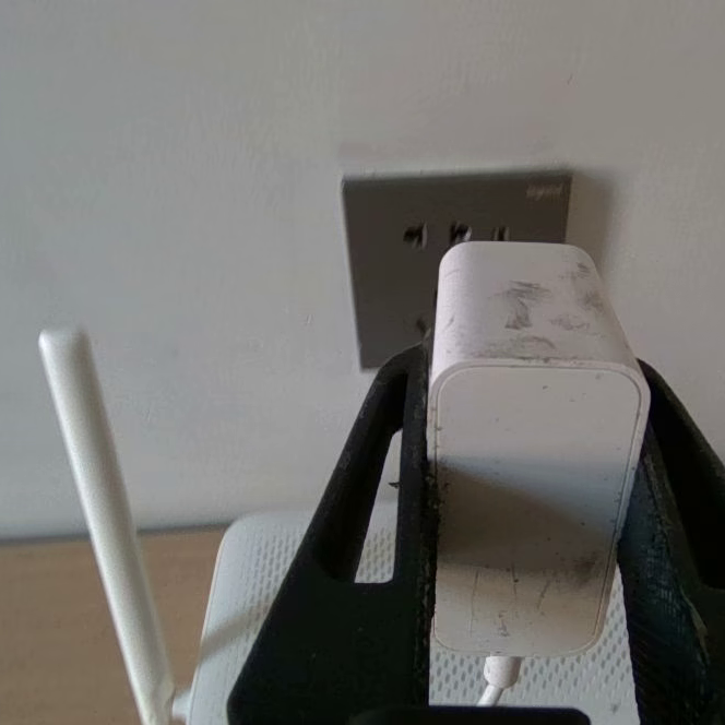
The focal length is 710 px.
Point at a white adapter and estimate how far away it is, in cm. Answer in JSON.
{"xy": [539, 391], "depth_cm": 9.1}
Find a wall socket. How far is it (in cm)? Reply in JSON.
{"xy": [404, 216], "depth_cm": 27.2}
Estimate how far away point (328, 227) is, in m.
0.280
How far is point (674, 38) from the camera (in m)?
0.259
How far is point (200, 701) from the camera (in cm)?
27.9
